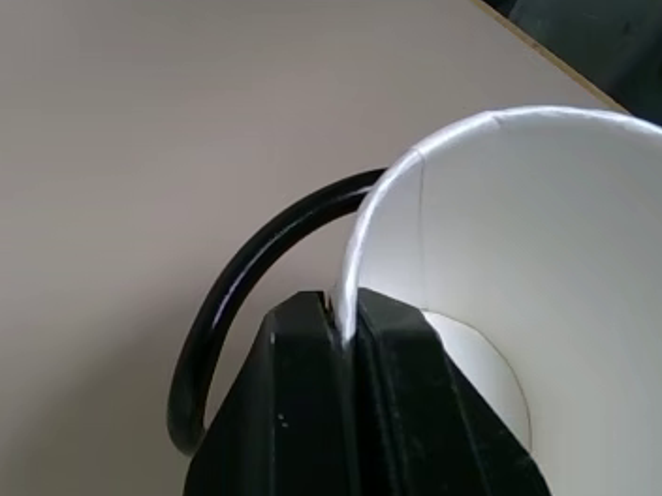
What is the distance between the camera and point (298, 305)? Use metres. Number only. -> 0.084
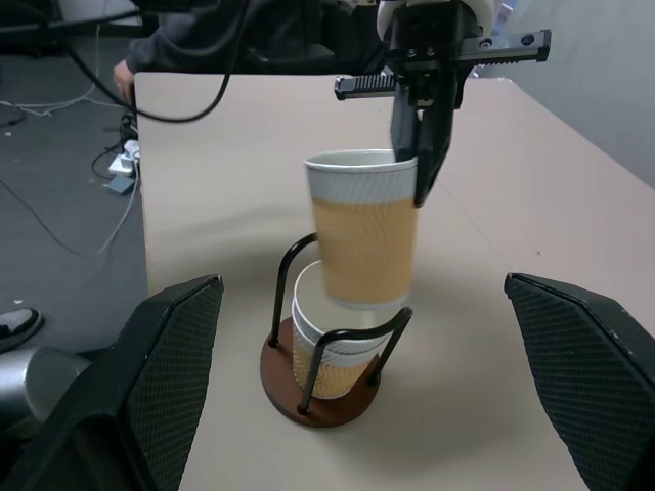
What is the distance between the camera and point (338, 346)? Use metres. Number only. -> 0.242
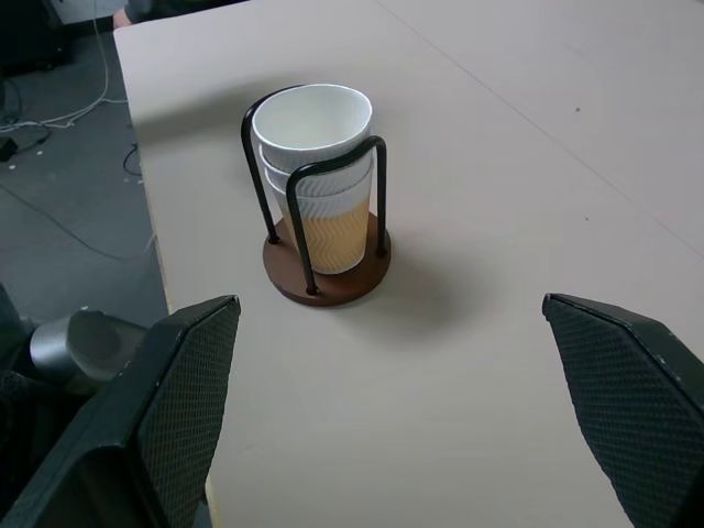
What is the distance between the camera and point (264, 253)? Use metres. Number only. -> 0.341
